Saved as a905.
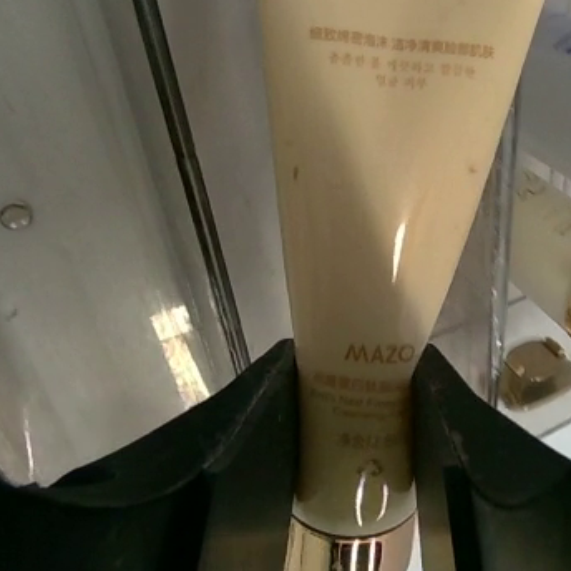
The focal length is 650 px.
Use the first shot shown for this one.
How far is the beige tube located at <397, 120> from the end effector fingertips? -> 6.9 cm
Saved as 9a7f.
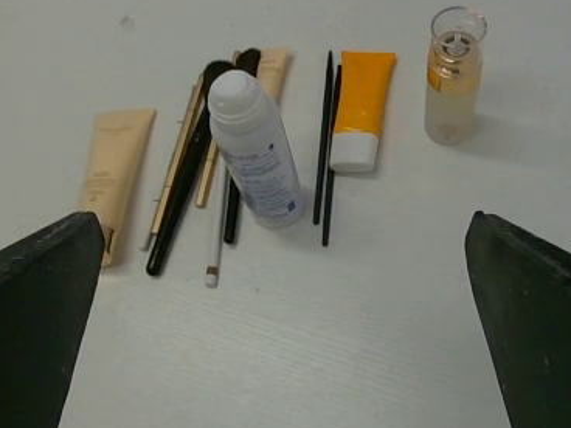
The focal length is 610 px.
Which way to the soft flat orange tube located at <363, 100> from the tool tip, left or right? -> Right
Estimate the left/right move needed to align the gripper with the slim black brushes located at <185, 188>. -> 7.5 cm left
